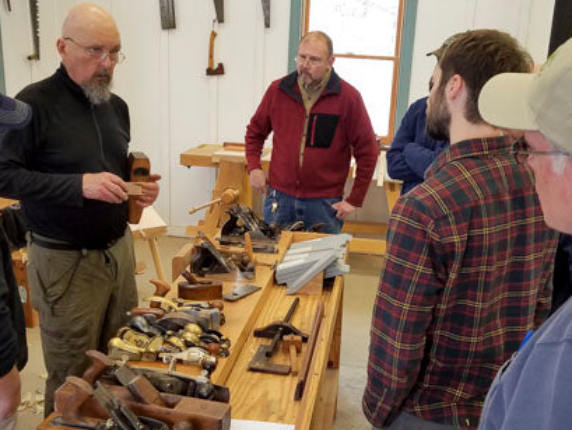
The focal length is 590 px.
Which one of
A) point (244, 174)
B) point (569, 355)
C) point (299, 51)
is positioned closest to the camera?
point (569, 355)

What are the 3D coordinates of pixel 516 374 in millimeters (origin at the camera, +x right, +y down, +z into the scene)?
(313, 217, 773)

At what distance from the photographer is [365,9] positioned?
516 centimetres

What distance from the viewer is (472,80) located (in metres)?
1.41

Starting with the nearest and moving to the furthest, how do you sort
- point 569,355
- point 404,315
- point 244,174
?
1. point 569,355
2. point 404,315
3. point 244,174

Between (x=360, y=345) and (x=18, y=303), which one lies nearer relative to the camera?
(x=18, y=303)

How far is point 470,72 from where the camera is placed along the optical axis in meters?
1.41

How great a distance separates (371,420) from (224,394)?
0.39 m

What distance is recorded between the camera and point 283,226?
11.9ft

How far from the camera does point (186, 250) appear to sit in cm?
251

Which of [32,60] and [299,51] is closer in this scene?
[299,51]

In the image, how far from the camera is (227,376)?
5.89 ft

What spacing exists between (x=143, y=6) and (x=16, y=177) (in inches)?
140

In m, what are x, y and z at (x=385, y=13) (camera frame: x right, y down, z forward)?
(0.88, -1.78, 5.15)

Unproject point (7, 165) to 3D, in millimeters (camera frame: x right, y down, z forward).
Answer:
(-1023, -180, 2250)

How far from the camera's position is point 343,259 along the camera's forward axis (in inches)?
104

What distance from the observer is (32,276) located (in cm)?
243

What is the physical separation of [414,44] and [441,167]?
12.9 feet

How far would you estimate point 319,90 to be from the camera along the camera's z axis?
11.6 ft

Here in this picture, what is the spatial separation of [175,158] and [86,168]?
3286 mm

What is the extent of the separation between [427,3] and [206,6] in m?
1.93

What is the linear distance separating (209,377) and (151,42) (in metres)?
4.34

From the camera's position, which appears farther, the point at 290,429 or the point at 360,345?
the point at 360,345
